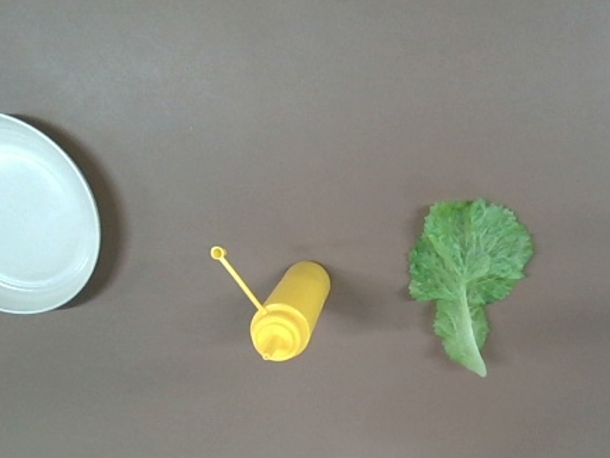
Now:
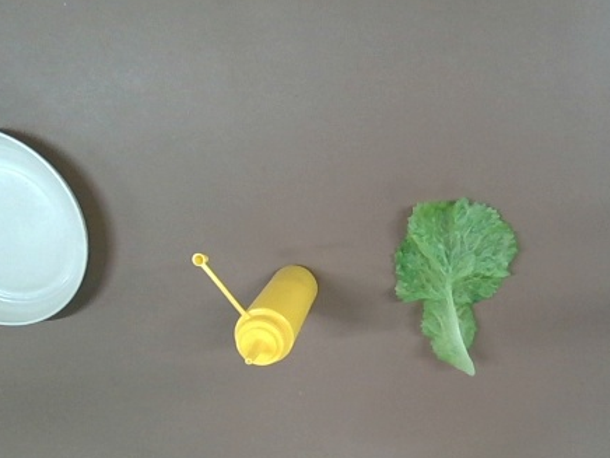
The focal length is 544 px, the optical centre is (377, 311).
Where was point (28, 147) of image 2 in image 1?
[42, 134]
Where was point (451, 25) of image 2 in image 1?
[475, 25]
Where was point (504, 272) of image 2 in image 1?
[518, 274]
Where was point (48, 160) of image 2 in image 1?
[62, 147]
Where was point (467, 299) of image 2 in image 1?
[481, 300]
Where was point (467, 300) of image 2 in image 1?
[481, 301]
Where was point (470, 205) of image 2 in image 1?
[487, 206]
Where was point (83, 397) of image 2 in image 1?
[89, 388]
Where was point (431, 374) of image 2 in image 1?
[441, 374]
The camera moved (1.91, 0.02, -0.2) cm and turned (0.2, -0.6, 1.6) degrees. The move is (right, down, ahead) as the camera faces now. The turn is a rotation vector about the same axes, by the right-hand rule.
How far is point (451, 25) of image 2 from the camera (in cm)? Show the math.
Same point in image 1: (475, 25)
Lens distortion: small
With the camera's turn undone = (475, 25) rotated by (-0.2, 0.6, -1.6) degrees = (473, 24)
Parallax in x = 473 − 451 = 22 px
Pixels from centre = 473 − 377 = 96 px
Depth = (focal length × move right − pixels from centre × move ahead) / parallax = (544 × 1.91 − 96 × (-0.2)) / 22 = (1039.04 − (-19.2)) / 22 = 1058.24 / 22 = 48.1 cm
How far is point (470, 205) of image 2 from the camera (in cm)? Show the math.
Same point in image 1: (487, 206)
Lens distortion: small
With the camera's turn undone = (487, 206) rotated by (-0.2, 0.6, -1.6) degrees = (490, 205)
Parallax in x = 490 − 470 = 20 px
Pixels from centre = 490 − 377 = 113 px
Depth = (focal length × move right − pixels from centre × move ahead) / parallax = (544 × 1.91 − 113 × (-0.2)) / 20 = (1039.04 − (-22.6)) / 20 = 1061.64 / 20 = 53.1 cm
